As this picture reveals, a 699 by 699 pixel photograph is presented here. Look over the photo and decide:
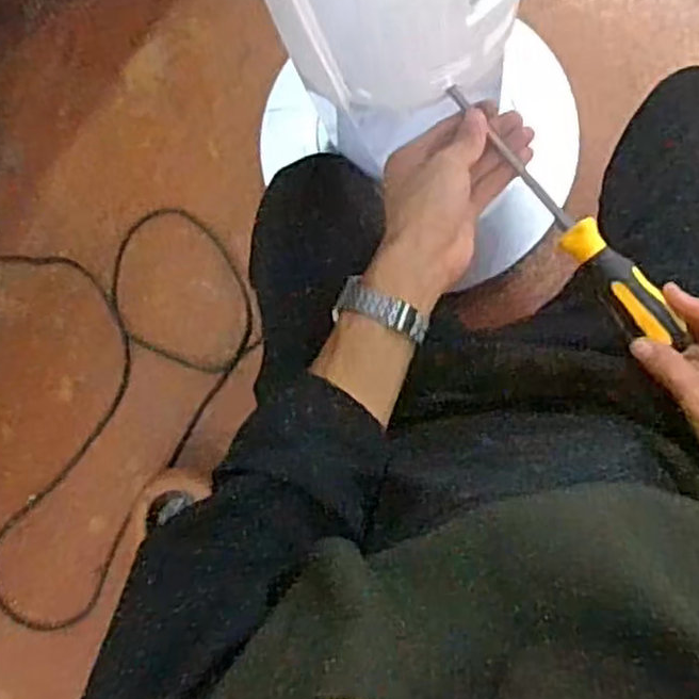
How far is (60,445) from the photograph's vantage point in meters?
0.878

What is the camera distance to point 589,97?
82.6 centimetres

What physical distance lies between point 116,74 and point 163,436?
430mm

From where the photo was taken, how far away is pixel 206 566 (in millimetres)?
398

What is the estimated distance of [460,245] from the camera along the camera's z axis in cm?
50.1

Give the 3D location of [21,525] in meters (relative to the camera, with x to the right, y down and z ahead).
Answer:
(-0.369, 0.194, 0.882)

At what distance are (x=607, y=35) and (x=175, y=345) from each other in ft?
1.960

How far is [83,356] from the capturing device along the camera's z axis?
2.896 feet

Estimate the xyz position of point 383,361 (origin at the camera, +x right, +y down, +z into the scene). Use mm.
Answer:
(20, 6, 478)

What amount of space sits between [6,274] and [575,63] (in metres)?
0.694

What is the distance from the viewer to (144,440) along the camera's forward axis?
0.875 metres

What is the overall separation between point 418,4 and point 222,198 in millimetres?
492

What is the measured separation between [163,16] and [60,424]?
0.498m

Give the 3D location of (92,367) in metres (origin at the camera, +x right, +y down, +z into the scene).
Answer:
(-0.295, 0.016, 0.881)

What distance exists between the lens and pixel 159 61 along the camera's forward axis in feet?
2.880

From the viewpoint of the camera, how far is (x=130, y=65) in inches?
35.05

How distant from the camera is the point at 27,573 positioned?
0.891m
